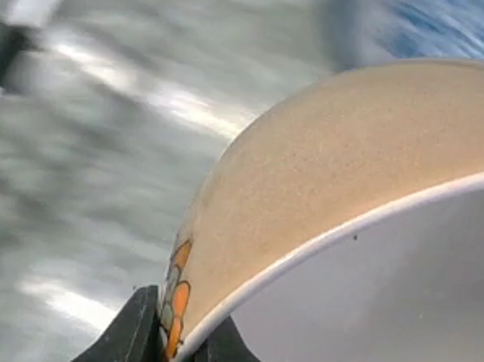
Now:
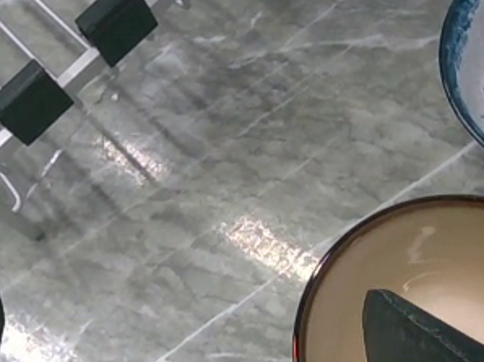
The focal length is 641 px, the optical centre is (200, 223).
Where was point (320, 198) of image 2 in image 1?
hidden
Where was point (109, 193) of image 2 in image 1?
[38, 200]
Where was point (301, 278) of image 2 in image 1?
hidden
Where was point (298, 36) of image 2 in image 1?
[187, 0]
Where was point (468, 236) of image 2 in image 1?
hidden
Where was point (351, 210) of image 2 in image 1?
hidden
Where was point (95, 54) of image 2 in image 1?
out of view
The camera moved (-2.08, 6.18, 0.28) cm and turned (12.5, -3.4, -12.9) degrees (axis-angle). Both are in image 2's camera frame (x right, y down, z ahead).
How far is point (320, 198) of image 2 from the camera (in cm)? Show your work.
Same point in image 1: hidden, so can't triangulate
Depth by eye ≈ 31.0 cm
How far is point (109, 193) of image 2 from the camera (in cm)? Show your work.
Same point in image 1: (38, 200)
Lens distortion: small
With the camera's turn undone = (38, 200) rotated by (-12.5, 3.4, 12.9) degrees = (70, 308)
Shift in y = 308 − 193 = 115 px
Pixels from centre = 308 − 223 = 85 px
Depth = (focal length × move down − pixels from centre × move ahead) ÷ shift = (641 × 6.18 − 85 × 0.28) ÷ 115 = (3961.38 − 23.8) ÷ 115 = 3937.58 ÷ 115 = 34.2 cm
